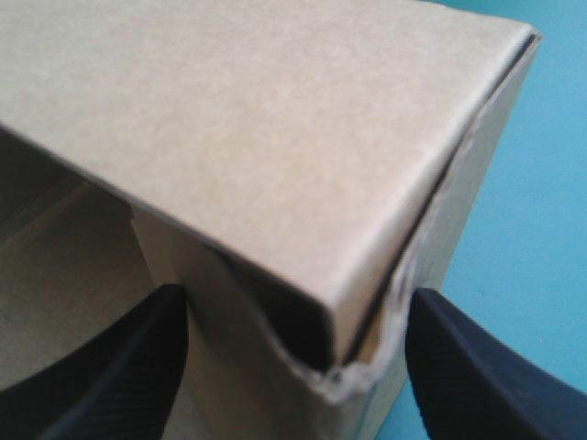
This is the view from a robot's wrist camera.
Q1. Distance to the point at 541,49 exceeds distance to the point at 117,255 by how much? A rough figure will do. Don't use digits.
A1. nine centimetres

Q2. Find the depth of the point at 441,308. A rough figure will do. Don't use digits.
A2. ten centimetres

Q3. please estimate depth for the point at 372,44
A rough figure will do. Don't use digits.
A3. twelve centimetres

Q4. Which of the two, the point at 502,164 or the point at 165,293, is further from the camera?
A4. the point at 502,164

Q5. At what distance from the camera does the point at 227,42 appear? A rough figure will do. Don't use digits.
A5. twelve centimetres

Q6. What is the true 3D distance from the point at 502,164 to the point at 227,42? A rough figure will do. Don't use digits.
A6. twenty-four centimetres

